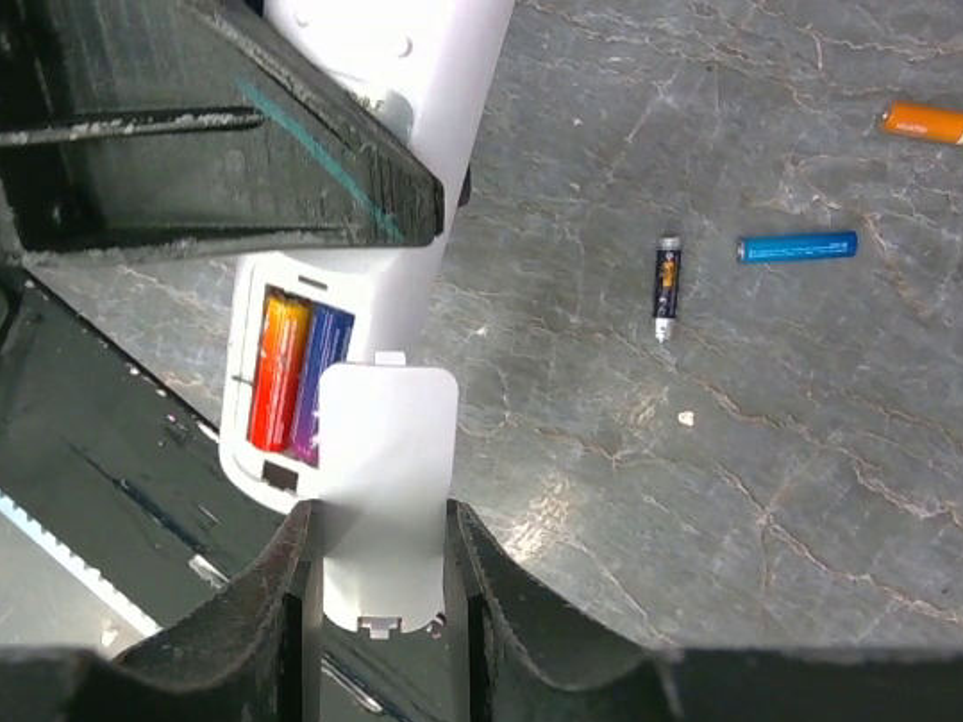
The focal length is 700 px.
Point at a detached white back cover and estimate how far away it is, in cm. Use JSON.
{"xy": [388, 415], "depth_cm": 14.0}
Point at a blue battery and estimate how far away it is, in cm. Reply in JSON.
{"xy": [817, 245], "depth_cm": 27.3}
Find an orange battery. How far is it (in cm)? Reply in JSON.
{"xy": [284, 313], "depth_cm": 15.0}
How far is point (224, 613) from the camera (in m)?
0.089
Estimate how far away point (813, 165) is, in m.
0.276
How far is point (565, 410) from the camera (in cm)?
32.0
